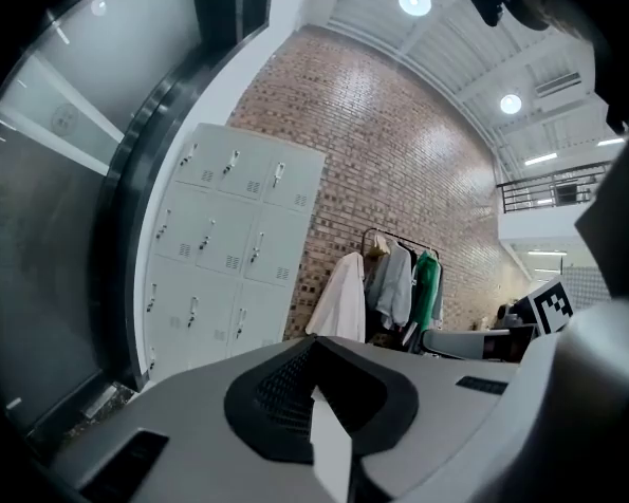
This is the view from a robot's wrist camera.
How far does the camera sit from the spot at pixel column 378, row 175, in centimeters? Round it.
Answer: The spot at pixel column 378, row 175 sits about 157 centimeters away.
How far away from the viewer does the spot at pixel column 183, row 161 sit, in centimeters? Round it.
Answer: 74 centimeters or so.
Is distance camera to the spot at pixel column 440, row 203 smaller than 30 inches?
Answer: no
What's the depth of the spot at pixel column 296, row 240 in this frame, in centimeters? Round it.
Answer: Maybe 92 centimeters.
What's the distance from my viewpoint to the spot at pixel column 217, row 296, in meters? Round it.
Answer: It's 0.80 meters away.
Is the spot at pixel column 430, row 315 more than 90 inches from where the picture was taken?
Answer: no
